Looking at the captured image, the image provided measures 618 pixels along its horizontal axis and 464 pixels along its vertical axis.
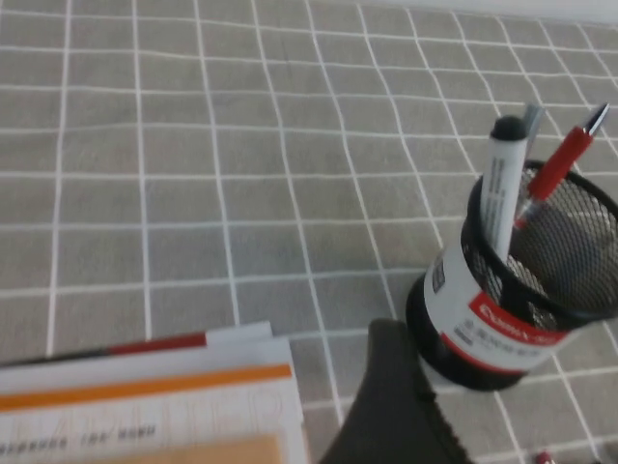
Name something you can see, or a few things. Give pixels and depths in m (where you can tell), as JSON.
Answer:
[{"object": "black mesh pen holder", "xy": [512, 290]}, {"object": "white marker", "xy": [502, 184], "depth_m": 0.268}, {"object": "red pen", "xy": [558, 169], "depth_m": 0.296}]

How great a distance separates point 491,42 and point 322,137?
9.94 inches

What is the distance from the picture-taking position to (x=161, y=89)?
18.57 inches

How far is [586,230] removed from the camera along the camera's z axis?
1.014ft

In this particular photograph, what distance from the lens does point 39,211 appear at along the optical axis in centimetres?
37.8

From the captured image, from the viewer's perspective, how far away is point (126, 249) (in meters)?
0.37

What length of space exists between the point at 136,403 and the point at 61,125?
0.766ft

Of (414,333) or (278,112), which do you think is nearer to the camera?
(414,333)

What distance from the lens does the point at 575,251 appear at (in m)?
0.31

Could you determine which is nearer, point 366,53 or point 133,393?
point 133,393

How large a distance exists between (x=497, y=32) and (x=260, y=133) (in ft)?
1.03

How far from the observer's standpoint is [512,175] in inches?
10.44

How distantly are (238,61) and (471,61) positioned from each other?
0.23 metres

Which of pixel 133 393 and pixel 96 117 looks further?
pixel 96 117

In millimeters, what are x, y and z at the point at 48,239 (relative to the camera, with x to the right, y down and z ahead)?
(-162, 1, 367)

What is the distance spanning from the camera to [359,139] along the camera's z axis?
1.577ft

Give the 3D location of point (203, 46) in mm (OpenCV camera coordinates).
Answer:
(-94, -167, 516)

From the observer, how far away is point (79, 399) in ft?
0.95
